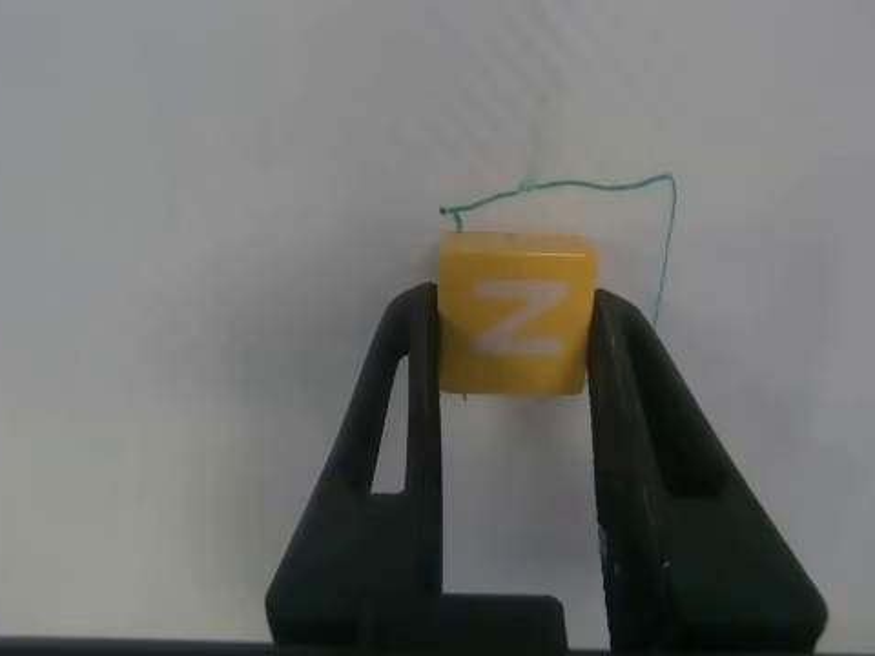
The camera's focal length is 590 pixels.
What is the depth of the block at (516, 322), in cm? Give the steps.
True span ~ 3.2 cm
Endpoints: (514, 392), (519, 234)
Span in pixels = sqrt((519 - 514)**2 + (392 - 234)**2) = 158 px
Depth = focal length * true span / span in pixels = 590 * 3.2 / 158 = 11.9 cm
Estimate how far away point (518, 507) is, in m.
0.164
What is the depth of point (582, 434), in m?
0.155
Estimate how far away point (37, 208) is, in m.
0.123
